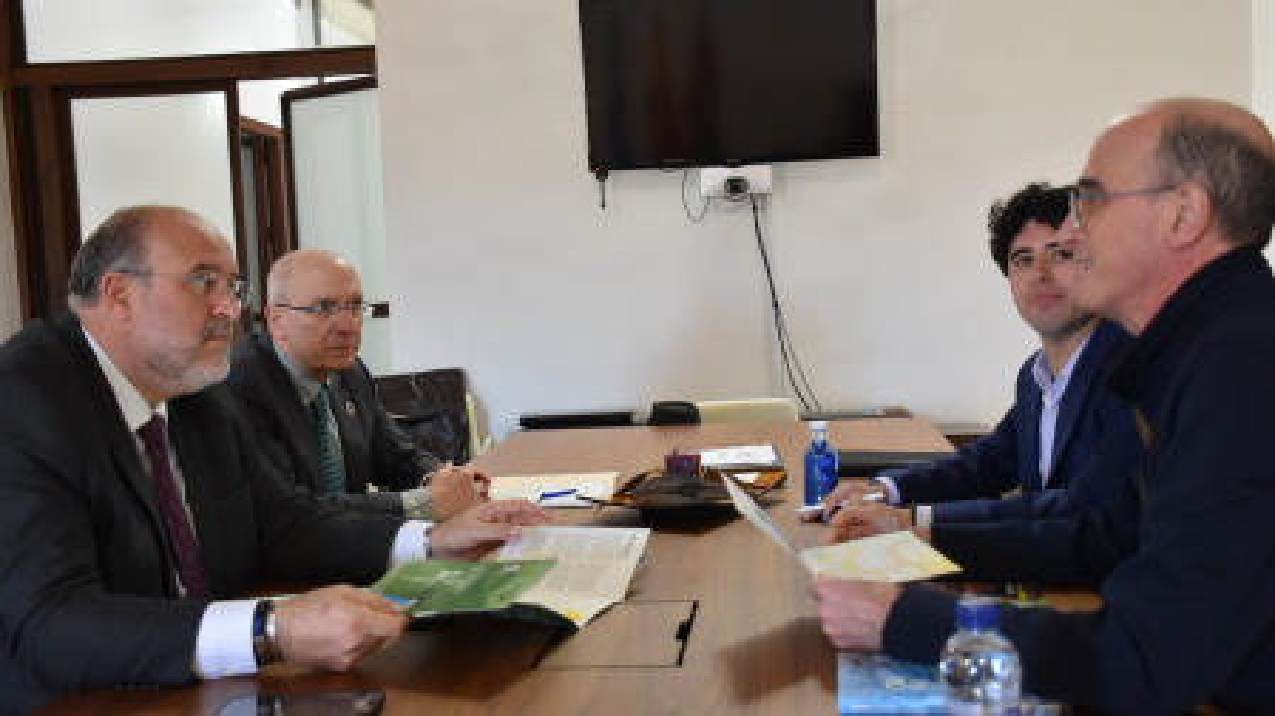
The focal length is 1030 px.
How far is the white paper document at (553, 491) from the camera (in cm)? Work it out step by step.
Endpoints: (489, 494), (616, 488)
Actual size ~ 32.7 cm
Apparent size = sqrt((616 - 489)**2 + (494 - 488)**2) = 127 px
Depth = focal length * actual size / apparent size = 1030 * 32.7 / 127 = 265.2 cm
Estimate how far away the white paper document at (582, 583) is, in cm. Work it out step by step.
Endpoints: (495, 557), (640, 562)
Actual size ~ 25.4 cm
Apparent size = sqrt((640 - 495)**2 + (562 - 557)**2) = 145 px
Depth = focal length * actual size / apparent size = 1030 * 25.4 / 145 = 180.4 cm
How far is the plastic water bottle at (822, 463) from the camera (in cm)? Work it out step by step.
Endpoints: (820, 420), (820, 502)
Actual size ~ 18.4 cm
Apparent size = 502 - 420 = 82 px
Depth = focal length * actual size / apparent size = 1030 * 18.4 / 82 = 231.1 cm
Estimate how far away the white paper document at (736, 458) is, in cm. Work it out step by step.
Endpoints: (700, 459), (779, 456)
Actual size ~ 22.2 cm
Apparent size = sqrt((779 - 700)**2 + (459 - 456)**2) = 79 px
Depth = focal length * actual size / apparent size = 1030 * 22.2 / 79 = 289.4 cm
